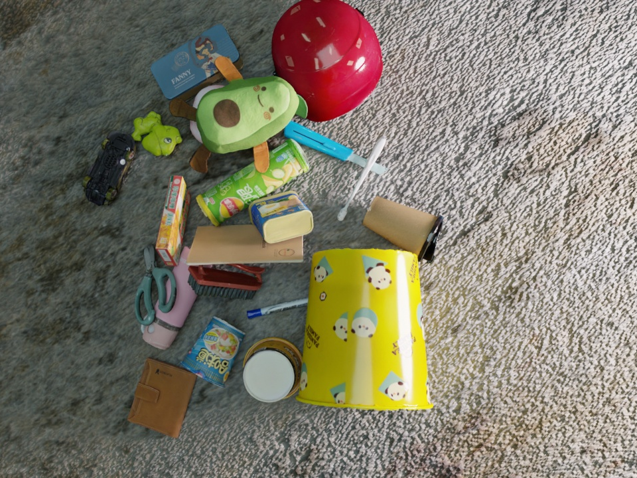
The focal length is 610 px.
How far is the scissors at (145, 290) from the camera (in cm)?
117.1
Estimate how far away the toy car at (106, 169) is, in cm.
122.8
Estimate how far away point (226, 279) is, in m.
1.11
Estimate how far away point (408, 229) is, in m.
1.07
